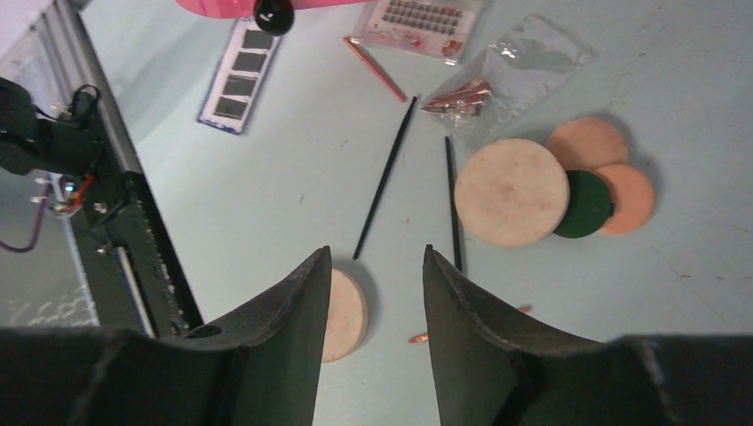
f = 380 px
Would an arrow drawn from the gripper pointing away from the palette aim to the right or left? right
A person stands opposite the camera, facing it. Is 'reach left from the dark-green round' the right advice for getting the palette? no
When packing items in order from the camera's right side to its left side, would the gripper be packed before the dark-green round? no
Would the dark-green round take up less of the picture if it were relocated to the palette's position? yes
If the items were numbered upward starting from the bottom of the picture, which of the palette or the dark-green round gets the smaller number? the dark-green round
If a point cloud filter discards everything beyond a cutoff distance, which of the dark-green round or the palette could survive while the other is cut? the dark-green round
